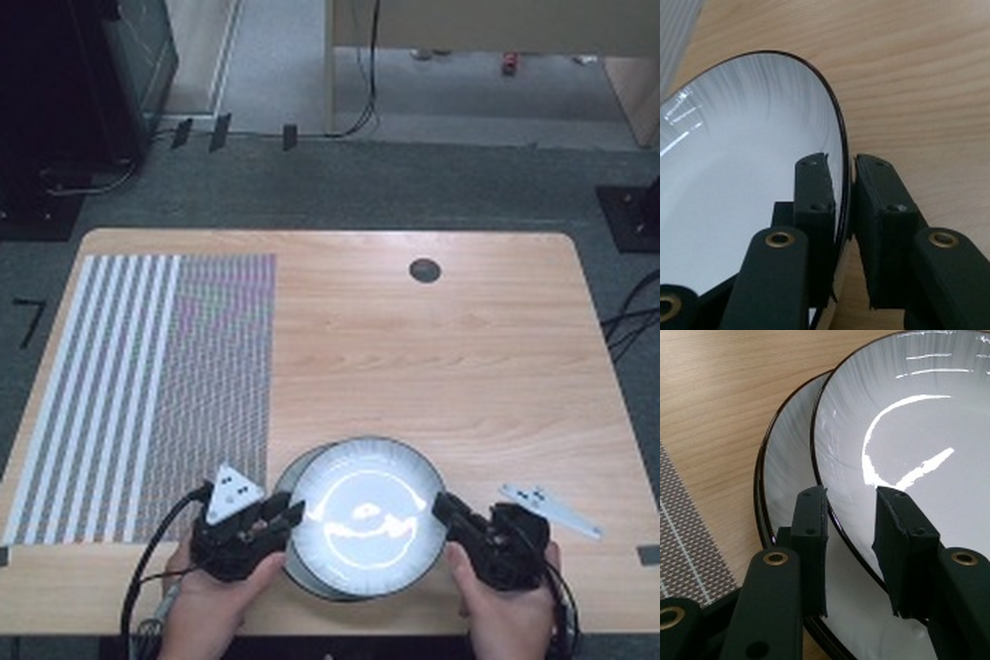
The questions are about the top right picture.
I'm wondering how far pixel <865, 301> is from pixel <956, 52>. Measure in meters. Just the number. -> 0.13
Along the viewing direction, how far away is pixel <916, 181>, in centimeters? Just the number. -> 17
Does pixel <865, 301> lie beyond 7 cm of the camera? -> Yes.
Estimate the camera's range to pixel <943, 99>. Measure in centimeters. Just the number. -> 18
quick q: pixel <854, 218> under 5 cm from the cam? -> No.
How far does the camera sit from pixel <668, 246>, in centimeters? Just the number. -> 19
